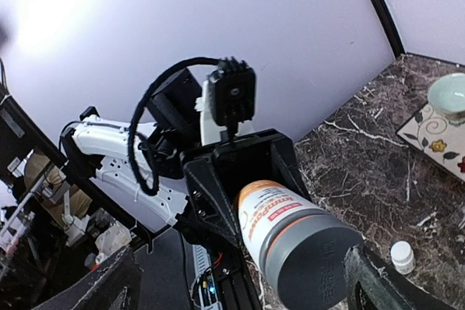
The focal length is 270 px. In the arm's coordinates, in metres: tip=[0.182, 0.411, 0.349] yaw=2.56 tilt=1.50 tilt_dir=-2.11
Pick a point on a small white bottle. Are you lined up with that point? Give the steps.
Small white bottle: at (402, 253)
Going straight down, the gripper lands at: (278, 287)
Gap right in the image ~ 0.067 m
Gap up in the image ~ 0.109 m
Image right, in the arm's axes = (cos(yaw), sin(yaw)) = (cos(2.56), sin(2.56)) = (-0.836, 0.549)
Image up, in the arm's axes = (-sin(yaw), cos(yaw)) = (-0.549, -0.836)
Move = gap right * image right + gap up * image up = 0.067 * (-0.836, 0.549) + 0.109 * (-0.549, -0.836) = (-0.116, -0.054) m
Goal = tip + move = (0.182, 0.411) + (-0.116, -0.054) = (0.066, 0.357) m
Distance to move = sqrt((-0.116)**2 + (-0.054)**2) = 0.128 m
Lined up (within 0.02 m)? 0.128 >= 0.02, so no
